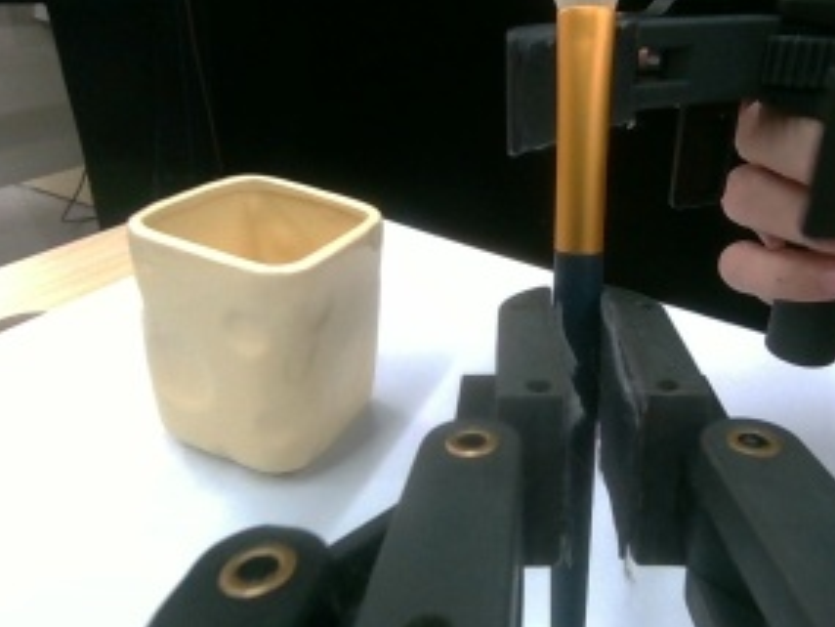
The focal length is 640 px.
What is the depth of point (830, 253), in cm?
19.1
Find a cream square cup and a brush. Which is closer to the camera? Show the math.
Cream square cup: at (276, 244), depth ≈ 31.9 cm
Brush: at (581, 174), depth ≈ 8.6 cm
Comparison: 8.6 < 31.9
Answer: brush
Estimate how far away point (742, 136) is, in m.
0.185
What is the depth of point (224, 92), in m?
1.235
